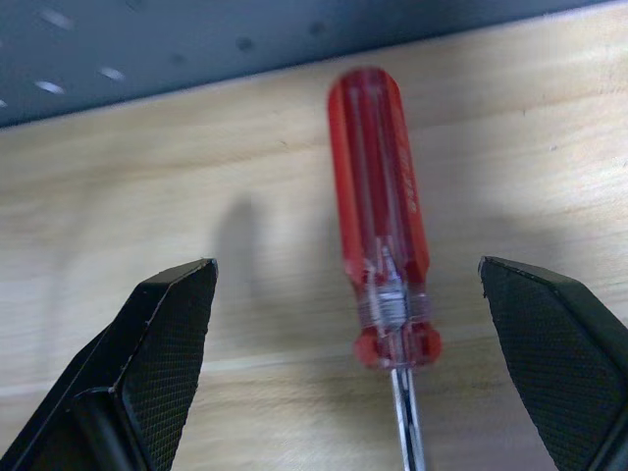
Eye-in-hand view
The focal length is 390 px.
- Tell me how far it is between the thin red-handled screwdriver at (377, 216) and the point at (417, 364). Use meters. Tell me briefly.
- Roughly 0.042 metres in a straight line.
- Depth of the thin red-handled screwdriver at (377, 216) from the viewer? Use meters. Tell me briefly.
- Somewhere near 0.110 metres.
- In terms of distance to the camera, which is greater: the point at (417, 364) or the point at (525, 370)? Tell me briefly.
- The point at (417, 364) lies farther out.
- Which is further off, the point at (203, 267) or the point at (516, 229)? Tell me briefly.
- Probably the point at (516, 229).
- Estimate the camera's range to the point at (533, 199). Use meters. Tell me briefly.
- Roughly 0.118 metres from the viewpoint.
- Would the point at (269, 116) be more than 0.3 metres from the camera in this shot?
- No.
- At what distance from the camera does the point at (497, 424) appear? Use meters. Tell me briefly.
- That's 0.101 metres.
